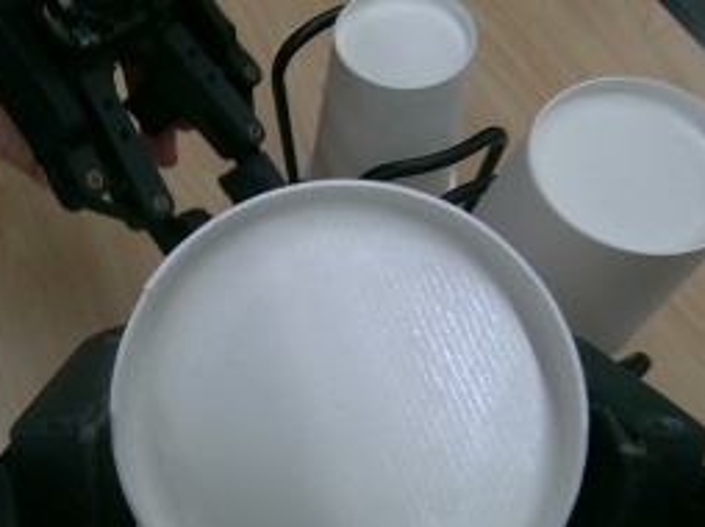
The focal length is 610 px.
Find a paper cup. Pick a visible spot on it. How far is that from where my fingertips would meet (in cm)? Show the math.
Where the fingertips would meet: at (326, 367), depth ≈ 11.2 cm
Paper cup: at (351, 395), depth ≈ 7.5 cm
Forward = object depth − fingertip depth = 7.5 − 11.2 = -3.7 cm
Right of the fingertips ≈ 0.0 cm
Down from the fingertips ≈ 0.1 cm
Distance = √(forward² + right² + down²) = √((-3.7)² + 0.0² + 0.1²) = 3.7 cm
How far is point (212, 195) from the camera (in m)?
0.384
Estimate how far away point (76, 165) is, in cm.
18.7
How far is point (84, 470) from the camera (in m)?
0.069
